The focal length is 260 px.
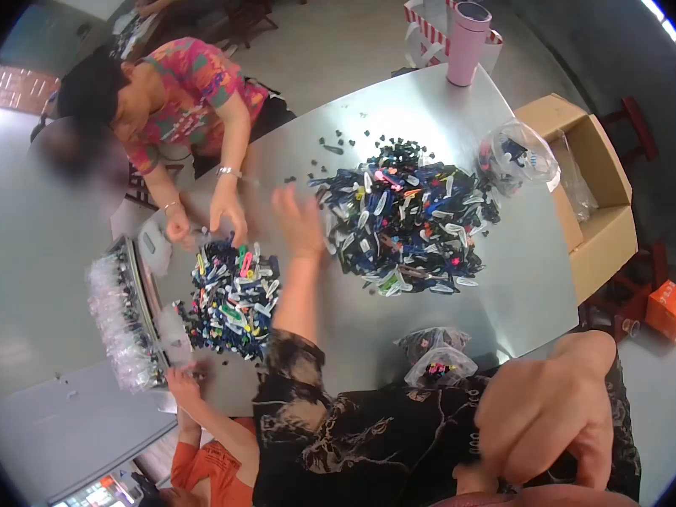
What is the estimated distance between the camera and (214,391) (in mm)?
619

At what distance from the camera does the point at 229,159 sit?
0.55m

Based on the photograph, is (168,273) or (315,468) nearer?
(315,468)

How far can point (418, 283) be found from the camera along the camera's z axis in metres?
0.49

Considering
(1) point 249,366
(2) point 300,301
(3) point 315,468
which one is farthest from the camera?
(1) point 249,366

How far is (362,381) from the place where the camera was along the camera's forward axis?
1.870 ft

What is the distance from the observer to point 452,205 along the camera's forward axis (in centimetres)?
45.6

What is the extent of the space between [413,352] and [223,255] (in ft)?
1.61

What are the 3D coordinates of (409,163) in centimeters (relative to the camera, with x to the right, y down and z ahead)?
(14.1, -17.9, 48.2)

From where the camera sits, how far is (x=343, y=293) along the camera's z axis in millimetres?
621

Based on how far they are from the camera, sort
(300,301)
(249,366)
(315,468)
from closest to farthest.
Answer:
(315,468)
(300,301)
(249,366)

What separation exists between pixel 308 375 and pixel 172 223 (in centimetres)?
47.0

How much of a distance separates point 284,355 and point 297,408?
96 millimetres

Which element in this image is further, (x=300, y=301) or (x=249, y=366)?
(x=249, y=366)

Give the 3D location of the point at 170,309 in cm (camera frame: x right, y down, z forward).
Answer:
(-53.3, 17.5, 68.9)

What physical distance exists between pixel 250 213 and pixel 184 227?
17.5cm

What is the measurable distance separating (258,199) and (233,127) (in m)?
0.20

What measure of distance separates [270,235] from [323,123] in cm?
29.3

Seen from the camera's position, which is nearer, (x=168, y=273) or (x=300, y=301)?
(x=300, y=301)

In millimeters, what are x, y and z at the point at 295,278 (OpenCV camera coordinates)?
(-75, 44, 456)

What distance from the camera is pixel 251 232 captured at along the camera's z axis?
0.64 metres

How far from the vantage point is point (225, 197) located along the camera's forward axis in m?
0.52

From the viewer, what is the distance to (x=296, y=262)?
462 millimetres
